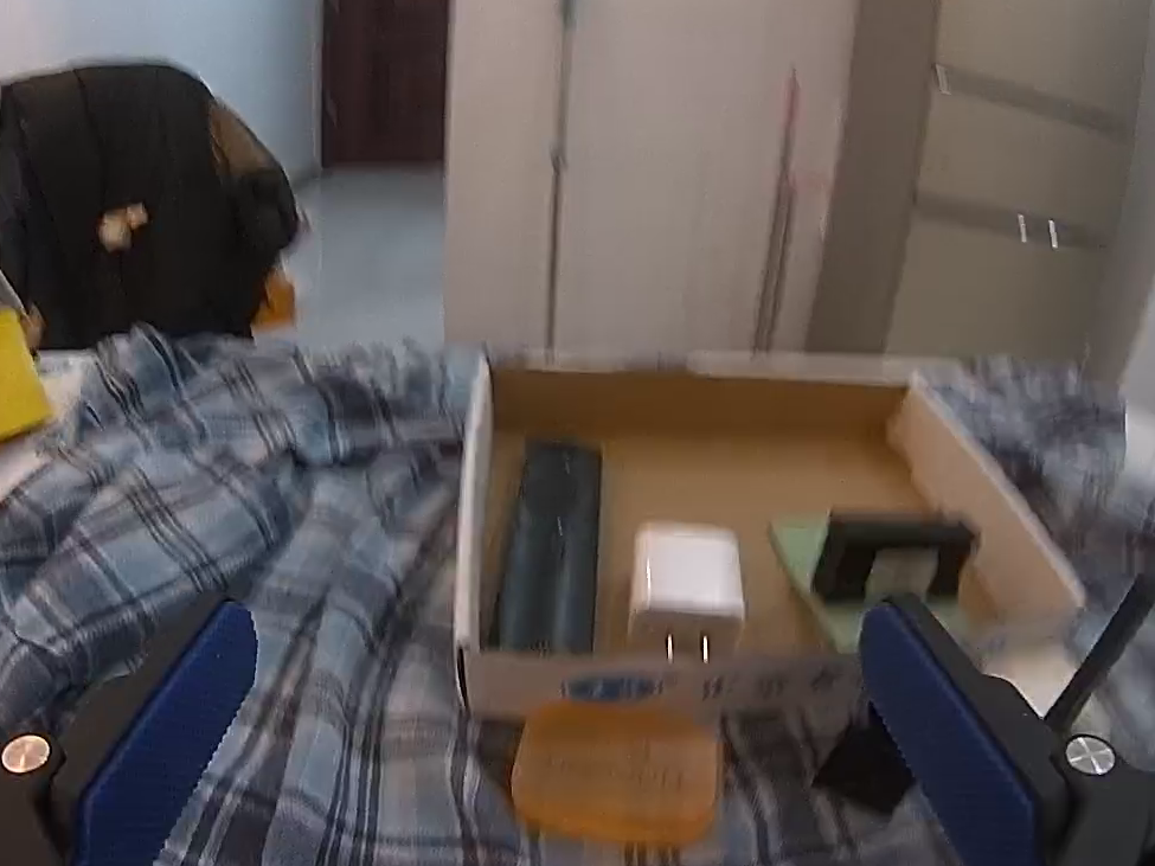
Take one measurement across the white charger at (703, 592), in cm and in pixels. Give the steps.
True size ≈ 4.1 cm
Opposite edges: (632, 587), (743, 596)
Apparent size = √((743 - 632)² + (596 - 587)²) = 111 px
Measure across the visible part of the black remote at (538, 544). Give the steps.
True size ≈ 3.7 cm
Opposite edges: (506, 542), (598, 550)
Apparent size = √((598 - 506)² + (550 - 542)²) = 92 px
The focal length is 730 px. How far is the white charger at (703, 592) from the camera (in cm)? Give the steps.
Depth = focal length · true size / apparent size = 730 · 4.1 / 111 = 27.0 cm
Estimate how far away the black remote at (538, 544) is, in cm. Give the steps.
Depth = focal length · true size / apparent size = 730 · 3.7 / 92 = 29.4 cm
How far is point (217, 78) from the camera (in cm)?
276.5
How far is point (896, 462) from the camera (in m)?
0.38
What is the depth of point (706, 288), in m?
1.80
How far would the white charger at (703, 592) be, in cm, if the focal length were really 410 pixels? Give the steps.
Depth = focal length · true size / apparent size = 410 · 4.1 / 111 = 15.1 cm
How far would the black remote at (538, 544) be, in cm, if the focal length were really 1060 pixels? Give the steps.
Depth = focal length · true size / apparent size = 1060 · 3.7 / 92 = 42.6 cm
